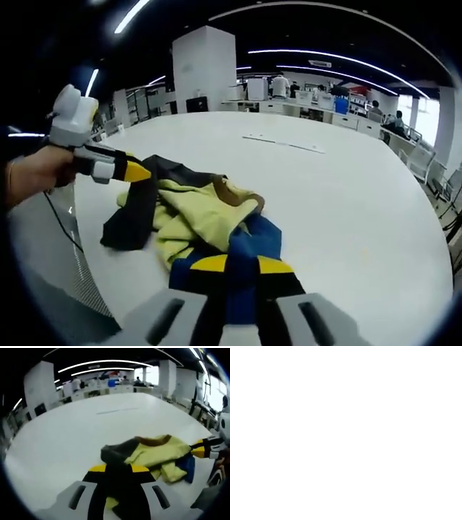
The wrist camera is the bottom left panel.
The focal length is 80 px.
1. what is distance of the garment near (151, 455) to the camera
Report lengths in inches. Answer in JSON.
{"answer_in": 6.6}
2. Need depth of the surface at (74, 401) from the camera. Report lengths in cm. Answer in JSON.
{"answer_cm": 83.0}
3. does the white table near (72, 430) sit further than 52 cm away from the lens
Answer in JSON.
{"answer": false}
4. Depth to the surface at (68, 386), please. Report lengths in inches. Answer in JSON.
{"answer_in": 61.4}
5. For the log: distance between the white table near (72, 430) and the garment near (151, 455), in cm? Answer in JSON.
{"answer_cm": 33.6}
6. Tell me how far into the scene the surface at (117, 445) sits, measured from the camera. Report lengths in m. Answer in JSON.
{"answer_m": 0.214}
